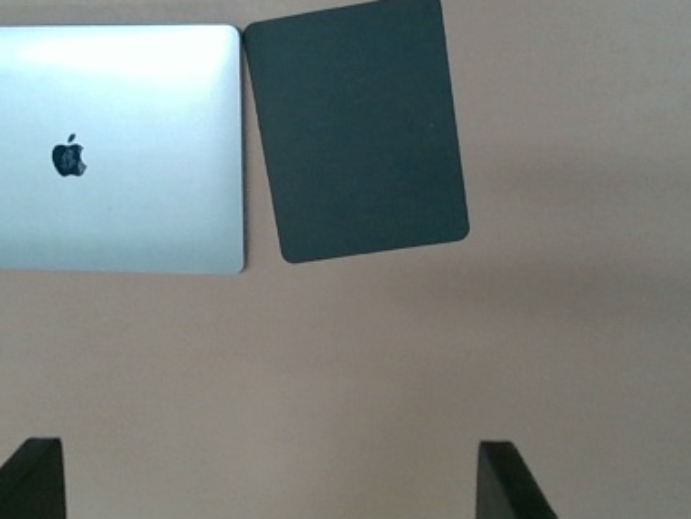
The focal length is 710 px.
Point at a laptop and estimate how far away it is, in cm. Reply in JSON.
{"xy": [68, 147], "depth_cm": 59.9}
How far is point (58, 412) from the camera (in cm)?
65.7
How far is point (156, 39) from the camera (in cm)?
57.7
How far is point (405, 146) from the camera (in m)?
0.591
